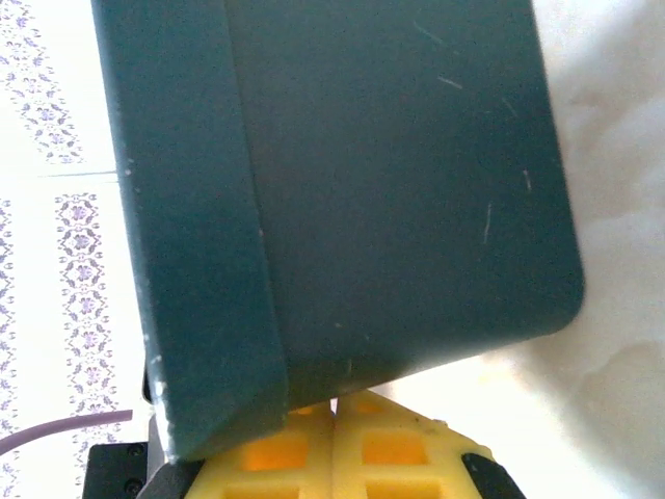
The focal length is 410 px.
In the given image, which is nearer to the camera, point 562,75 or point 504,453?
point 562,75

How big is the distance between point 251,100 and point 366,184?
21 mm

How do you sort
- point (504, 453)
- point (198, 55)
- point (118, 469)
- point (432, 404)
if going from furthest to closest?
point (118, 469), point (432, 404), point (504, 453), point (198, 55)

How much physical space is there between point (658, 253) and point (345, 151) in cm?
5.2

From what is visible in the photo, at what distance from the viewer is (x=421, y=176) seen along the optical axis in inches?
2.61

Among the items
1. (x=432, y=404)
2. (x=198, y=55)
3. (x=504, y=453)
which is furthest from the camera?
(x=432, y=404)

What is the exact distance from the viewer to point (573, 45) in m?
0.07

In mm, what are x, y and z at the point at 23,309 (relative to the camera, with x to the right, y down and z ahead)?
(-510, 91, 666)

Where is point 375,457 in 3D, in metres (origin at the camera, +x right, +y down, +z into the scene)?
(0.008, 0.036, 0.073)

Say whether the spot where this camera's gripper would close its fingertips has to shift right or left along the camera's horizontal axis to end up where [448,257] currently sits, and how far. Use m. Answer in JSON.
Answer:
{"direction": "right", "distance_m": 0.018}

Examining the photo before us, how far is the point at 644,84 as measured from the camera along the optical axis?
62mm

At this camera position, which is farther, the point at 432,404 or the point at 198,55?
the point at 432,404

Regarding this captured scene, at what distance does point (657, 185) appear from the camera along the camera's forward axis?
0.06 metres

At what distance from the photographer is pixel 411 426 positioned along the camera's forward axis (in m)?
0.07

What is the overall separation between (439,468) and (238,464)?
0.100 feet

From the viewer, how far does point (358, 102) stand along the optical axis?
2.51 inches

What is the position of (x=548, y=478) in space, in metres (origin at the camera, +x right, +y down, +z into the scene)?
(0.048, 0.050, 0.090)

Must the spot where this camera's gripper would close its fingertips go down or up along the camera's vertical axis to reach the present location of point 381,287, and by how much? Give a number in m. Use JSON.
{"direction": "up", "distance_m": 0.030}

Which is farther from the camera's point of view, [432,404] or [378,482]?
[432,404]

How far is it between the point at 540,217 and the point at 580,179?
0.035 ft

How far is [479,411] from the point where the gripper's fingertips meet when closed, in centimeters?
4.1

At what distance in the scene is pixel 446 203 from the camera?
0.221 feet

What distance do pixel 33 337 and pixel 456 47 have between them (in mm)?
795

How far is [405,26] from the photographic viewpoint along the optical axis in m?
0.07

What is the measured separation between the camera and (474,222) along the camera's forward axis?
6.9cm

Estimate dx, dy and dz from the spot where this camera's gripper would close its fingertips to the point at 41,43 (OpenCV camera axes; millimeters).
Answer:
(-373, -305, 423)

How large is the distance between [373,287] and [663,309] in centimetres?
4.6
